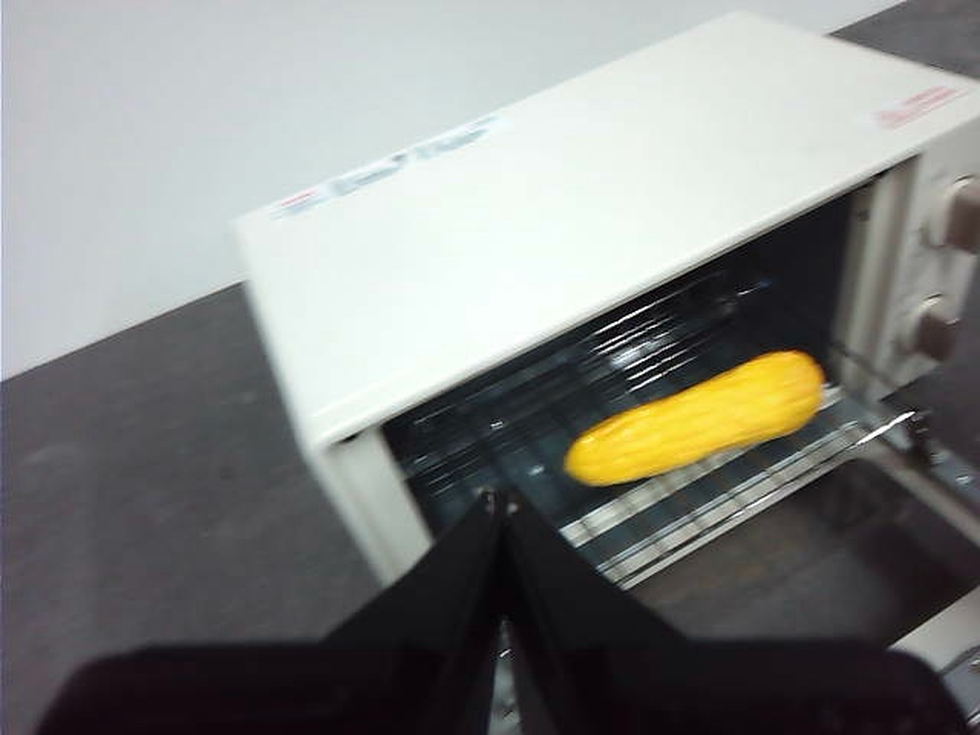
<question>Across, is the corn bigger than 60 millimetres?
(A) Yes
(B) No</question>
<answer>B</answer>
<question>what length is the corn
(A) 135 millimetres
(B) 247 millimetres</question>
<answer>A</answer>
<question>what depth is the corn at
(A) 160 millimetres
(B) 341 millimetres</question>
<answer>B</answer>
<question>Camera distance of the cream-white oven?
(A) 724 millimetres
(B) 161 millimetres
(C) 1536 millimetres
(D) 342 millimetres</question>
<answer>D</answer>
